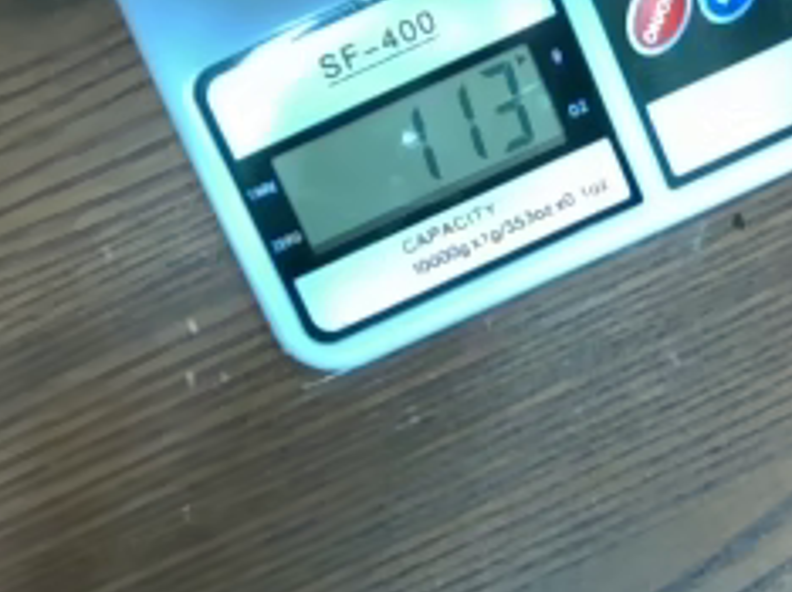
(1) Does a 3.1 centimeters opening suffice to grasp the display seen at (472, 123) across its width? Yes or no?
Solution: Yes
